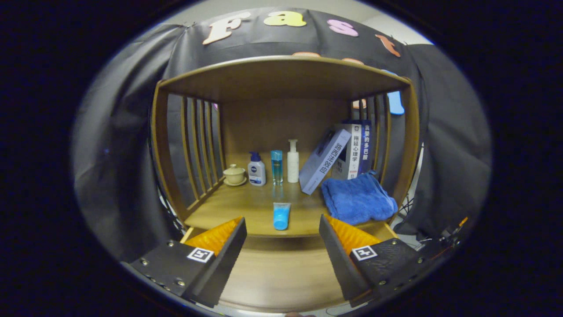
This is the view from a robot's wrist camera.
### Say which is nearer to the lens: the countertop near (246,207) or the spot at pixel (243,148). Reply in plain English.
From the camera's viewpoint, the closer of the countertop near (246,207) and the spot at pixel (243,148) is the countertop near (246,207).

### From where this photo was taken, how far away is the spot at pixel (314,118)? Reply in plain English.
By my estimate, the spot at pixel (314,118) is 54.2cm from the camera.

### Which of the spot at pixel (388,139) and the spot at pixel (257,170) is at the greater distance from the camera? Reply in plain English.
Given the spot at pixel (388,139) and the spot at pixel (257,170), the farther one from the lens is the spot at pixel (257,170).

